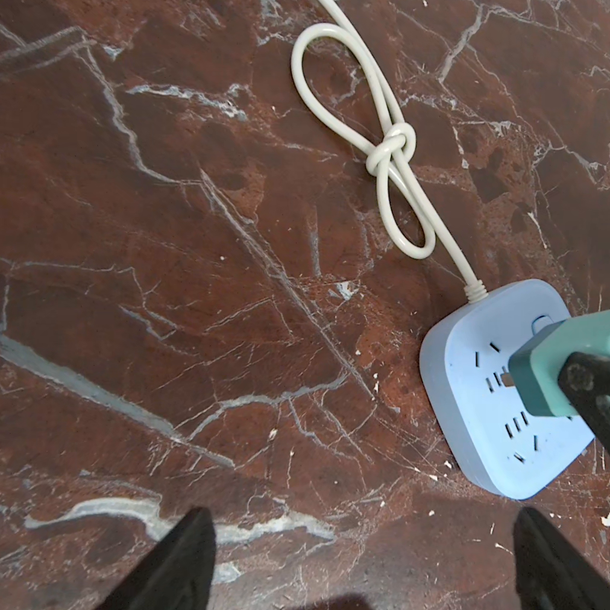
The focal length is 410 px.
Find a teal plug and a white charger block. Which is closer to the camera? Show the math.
Teal plug: pixel (593, 334), depth ≈ 14.8 cm
White charger block: pixel (513, 449), depth ≈ 21.2 cm
Compare the depths: 14.8 < 21.2
Answer: teal plug
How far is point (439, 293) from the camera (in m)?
0.246
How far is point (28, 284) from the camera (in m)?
0.167
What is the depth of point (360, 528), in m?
0.205
